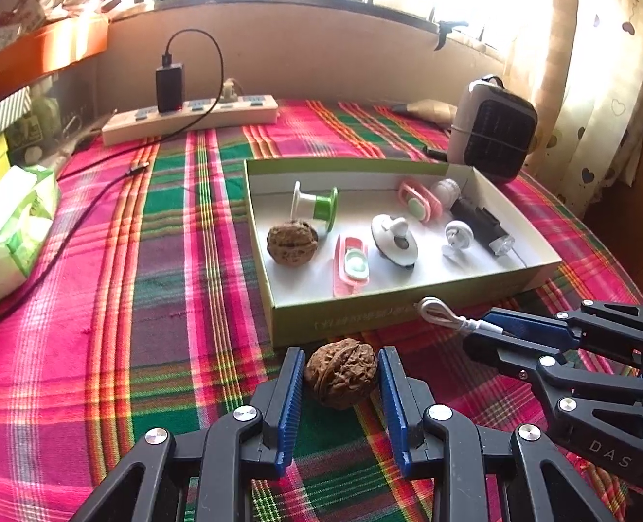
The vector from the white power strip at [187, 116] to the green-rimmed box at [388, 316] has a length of 0.356 m.
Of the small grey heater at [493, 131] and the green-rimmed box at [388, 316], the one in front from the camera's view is the green-rimmed box.
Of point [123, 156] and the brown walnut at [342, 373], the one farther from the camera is point [123, 156].
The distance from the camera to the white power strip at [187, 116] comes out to 0.336 m.
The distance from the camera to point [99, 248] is 0.185 m.
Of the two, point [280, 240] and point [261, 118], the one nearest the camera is point [280, 240].
